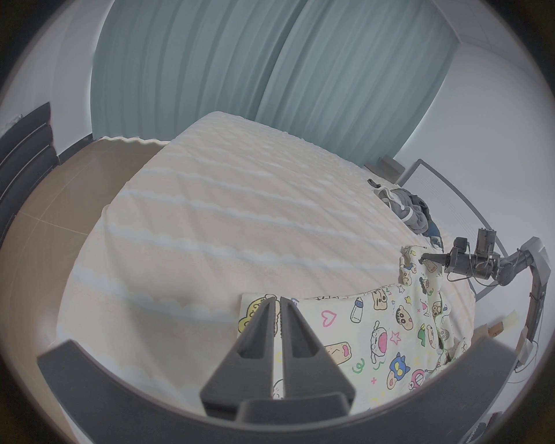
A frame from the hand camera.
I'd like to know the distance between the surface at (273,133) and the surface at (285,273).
75.4 cm
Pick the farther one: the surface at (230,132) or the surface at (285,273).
The surface at (230,132)
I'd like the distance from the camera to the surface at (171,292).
12.2 cm
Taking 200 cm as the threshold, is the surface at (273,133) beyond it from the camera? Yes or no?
No
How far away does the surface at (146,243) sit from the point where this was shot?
14.2 cm
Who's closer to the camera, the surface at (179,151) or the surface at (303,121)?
The surface at (179,151)
